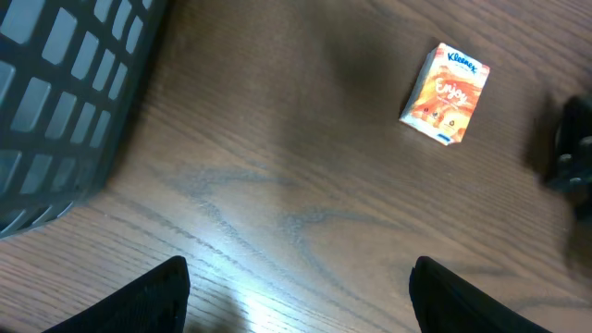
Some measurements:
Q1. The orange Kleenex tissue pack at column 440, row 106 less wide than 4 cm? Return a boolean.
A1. false

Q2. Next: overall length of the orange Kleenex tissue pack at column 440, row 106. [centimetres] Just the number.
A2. 7.5

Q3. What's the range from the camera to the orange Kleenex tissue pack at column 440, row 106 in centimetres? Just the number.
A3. 25.0

